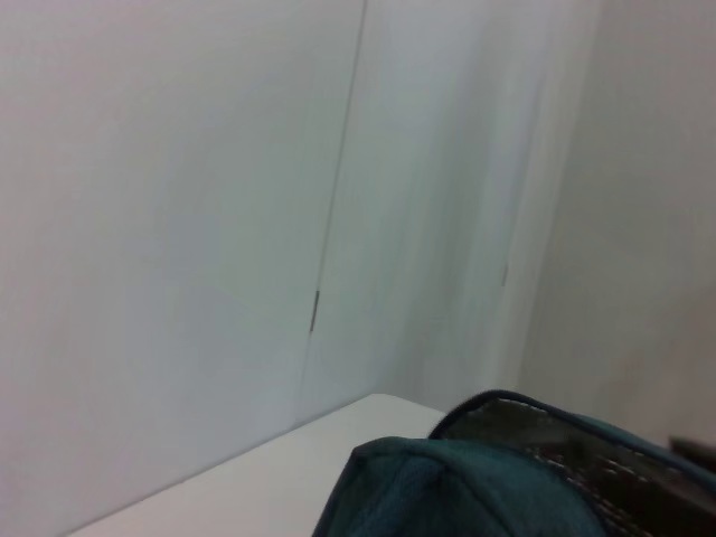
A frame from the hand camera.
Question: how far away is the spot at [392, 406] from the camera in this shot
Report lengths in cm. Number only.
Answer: 86

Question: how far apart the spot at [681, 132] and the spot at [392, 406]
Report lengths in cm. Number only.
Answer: 105

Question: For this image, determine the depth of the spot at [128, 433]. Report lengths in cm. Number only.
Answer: 49

